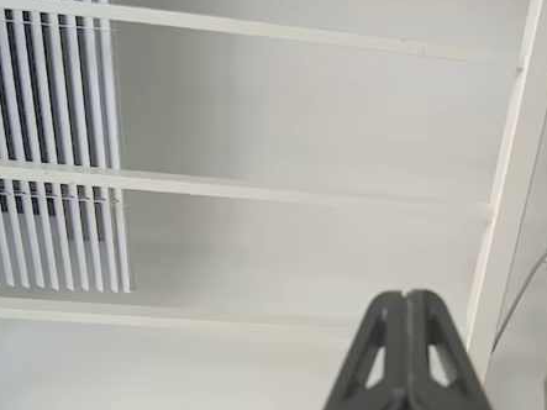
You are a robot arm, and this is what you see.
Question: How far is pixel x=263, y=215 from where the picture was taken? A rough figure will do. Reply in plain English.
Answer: The camera is 1.01 m from pixel x=263, y=215.

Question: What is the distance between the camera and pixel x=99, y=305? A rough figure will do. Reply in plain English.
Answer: It's roughly 0.87 m from the lens.

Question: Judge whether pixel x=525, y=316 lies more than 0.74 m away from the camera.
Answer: yes

